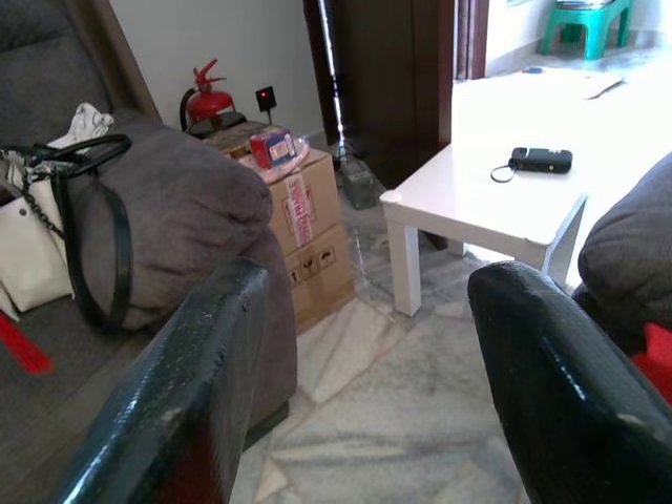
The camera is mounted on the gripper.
> Depth to the surface at (56, 189), please. I need it in mm. Leave out the unit.
598
> How far off is the surface at (520, 177) from whoever took this picture? I need it in mm. Leave out the unit.
897
> How far is the surface at (337, 378) from me, looking through this camera? I need it in mm. Leave out the unit.
988
> Give me the depth of the surface at (335, 219). I need it in mm. Leave out the unit.
1029
